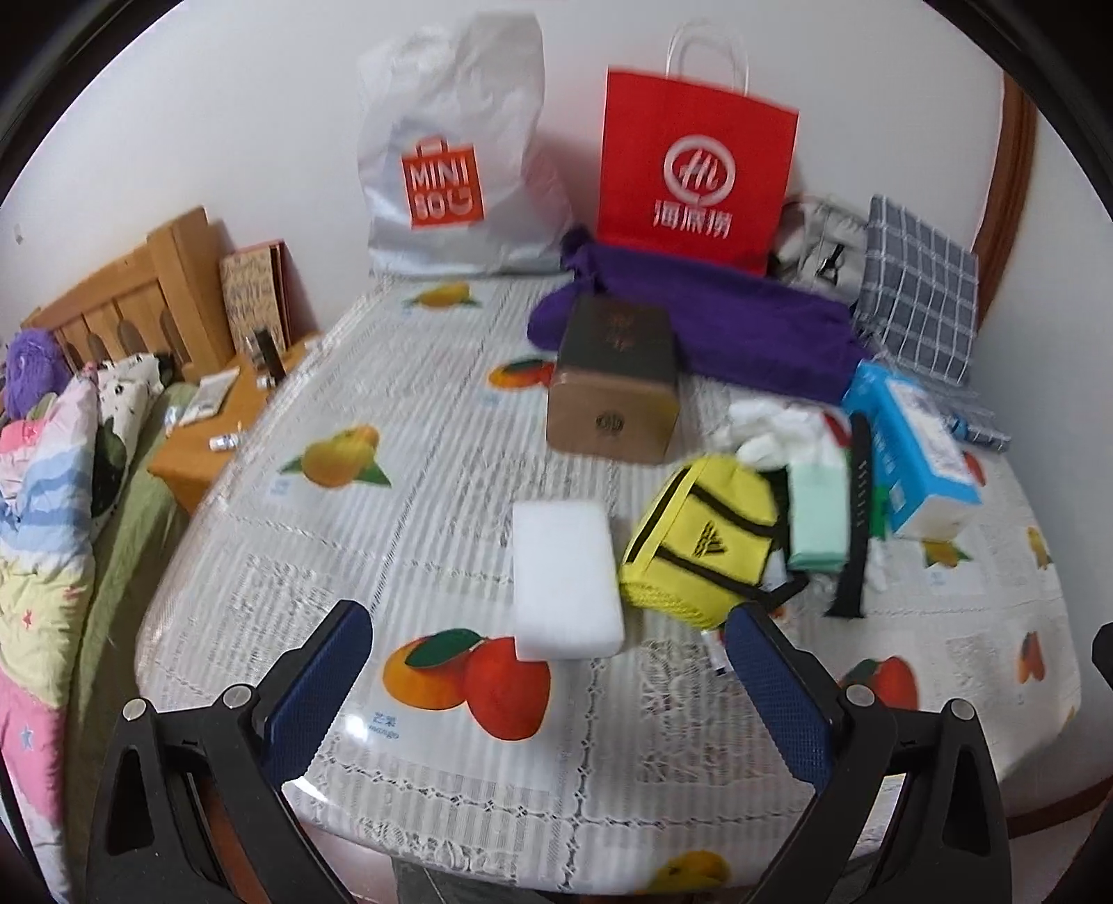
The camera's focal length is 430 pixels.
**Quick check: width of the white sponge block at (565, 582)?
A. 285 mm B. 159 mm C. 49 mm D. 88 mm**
C

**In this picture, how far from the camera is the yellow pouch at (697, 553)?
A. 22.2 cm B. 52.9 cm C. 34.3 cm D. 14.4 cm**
A

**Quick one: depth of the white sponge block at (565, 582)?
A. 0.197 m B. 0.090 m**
A

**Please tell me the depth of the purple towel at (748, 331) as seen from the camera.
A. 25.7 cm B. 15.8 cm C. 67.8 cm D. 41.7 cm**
D

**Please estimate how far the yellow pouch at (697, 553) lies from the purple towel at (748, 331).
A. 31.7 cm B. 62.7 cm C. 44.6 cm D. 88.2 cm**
A

